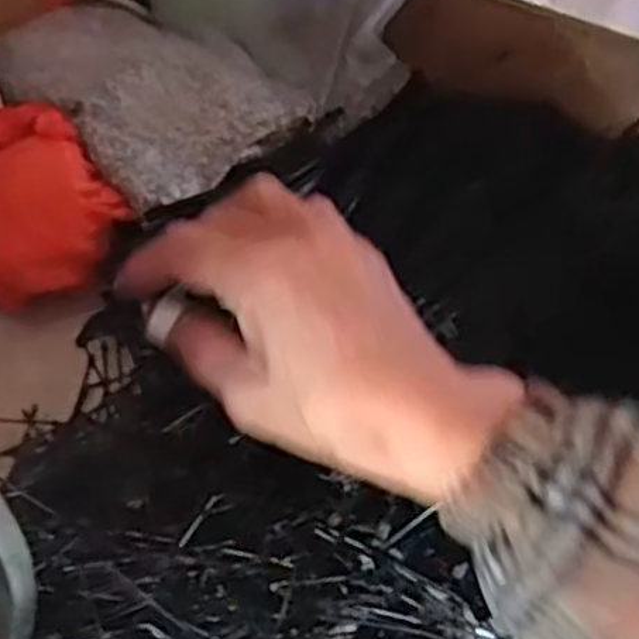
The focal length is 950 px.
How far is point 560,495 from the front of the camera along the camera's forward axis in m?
0.28

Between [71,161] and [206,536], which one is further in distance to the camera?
[71,161]

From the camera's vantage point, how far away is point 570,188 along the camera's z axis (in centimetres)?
45.6

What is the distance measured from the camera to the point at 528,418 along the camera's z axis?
0.30 m

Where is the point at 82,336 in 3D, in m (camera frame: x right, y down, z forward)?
(-0.129, 0.010, 0.521)

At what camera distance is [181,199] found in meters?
0.51

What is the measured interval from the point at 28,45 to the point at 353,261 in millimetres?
310

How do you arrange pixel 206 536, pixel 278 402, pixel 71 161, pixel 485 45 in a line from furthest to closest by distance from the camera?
pixel 485 45 → pixel 71 161 → pixel 206 536 → pixel 278 402

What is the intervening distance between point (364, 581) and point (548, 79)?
31.9 cm

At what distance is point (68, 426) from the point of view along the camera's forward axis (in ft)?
1.54

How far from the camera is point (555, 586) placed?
271 mm

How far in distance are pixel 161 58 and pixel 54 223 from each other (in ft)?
0.40

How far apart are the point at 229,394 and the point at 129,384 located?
0.554 ft

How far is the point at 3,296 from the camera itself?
1.685 feet

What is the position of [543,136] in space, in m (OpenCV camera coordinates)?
(0.110, -0.089, 0.464)

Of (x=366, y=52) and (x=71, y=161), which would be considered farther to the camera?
(x=366, y=52)

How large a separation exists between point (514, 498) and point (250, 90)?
0.34m

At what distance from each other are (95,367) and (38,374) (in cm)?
2.9

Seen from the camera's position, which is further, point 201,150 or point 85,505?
point 201,150

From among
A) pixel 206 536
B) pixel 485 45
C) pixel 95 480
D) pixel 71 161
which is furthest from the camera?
pixel 485 45

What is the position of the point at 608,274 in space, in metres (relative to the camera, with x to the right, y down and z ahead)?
(0.142, -0.022, 0.460)

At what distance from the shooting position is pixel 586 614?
10.72 inches

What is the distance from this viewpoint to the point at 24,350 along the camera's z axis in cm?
51.3
